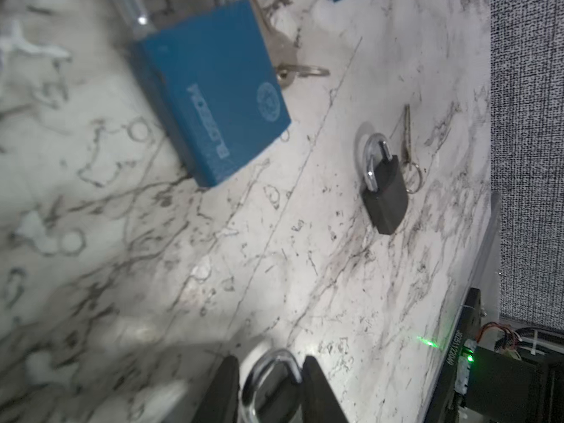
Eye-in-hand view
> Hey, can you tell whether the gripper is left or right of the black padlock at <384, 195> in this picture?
Left.
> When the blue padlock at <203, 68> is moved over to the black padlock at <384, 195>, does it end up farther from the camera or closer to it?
Farther.
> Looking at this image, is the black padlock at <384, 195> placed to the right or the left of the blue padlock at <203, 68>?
Right.
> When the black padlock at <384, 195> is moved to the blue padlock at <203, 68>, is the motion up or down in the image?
Up.
